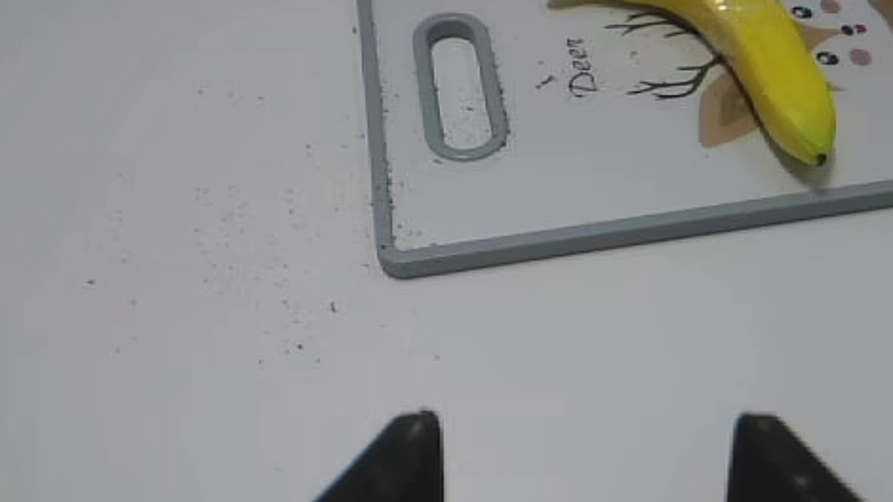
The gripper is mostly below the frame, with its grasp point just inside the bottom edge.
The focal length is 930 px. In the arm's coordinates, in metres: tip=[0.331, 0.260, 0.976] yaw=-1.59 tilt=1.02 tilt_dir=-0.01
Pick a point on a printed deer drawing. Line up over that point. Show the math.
Printed deer drawing: pixel (726, 116)
Spot straight below the gripper: below the picture
Gap right in the picture: about 0.071 m
Gap up in the picture: about 0.281 m
Picture right, in the arm's axes = (cos(yaw), sin(yaw)) = (cos(-1.59), sin(-1.59)) = (-0.019, -1.000)
Picture up, in the arm's axes = (-sin(yaw), cos(yaw)) = (1.000, -0.019)
Move = gap right * picture right + gap up * picture up = 0.071 * (-0.019, -1.000) + 0.281 * (1.000, -0.019) = (0.280, -0.076) m
Goal = tip + move = (0.331, 0.260) + (0.280, -0.076) = (0.611, 0.184) m
Length of the move = sqrt(0.280^2 + (-0.076)^2) = 0.290 m
Lined up before the move (within 0.02 m)? 0.290 >= 0.02, so no
